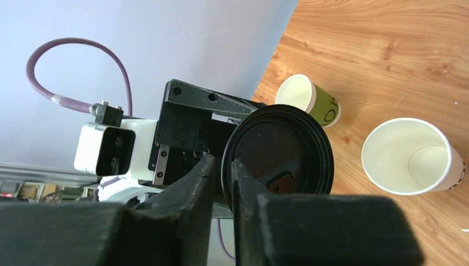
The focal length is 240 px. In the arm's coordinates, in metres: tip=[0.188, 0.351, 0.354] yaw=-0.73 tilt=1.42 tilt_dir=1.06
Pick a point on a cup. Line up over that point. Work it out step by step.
Cup: pixel (414, 165)
Spot straight below the gripper: (306, 177)
Offset right in the image: about -0.002 m
Offset up in the image: about 0.053 m
Image right, in the arm's axes = (cos(yaw), sin(yaw)) = (cos(-0.73), sin(-0.73)) = (0.745, -0.667)
Image up, in the arm's axes = (-sin(yaw), cos(yaw)) = (0.667, 0.745)
Move = offset right * image right + offset up * image up = -0.002 * (0.745, -0.667) + 0.053 * (0.667, 0.745) = (0.034, 0.041) m
New position = tip + move = (0.188, 0.351) + (0.034, 0.041) = (0.222, 0.392) m
Distance to move = sqrt(0.034^2 + 0.041^2) = 0.053 m
Already lined up (within 0.02 m)? 0.053 >= 0.02, so no
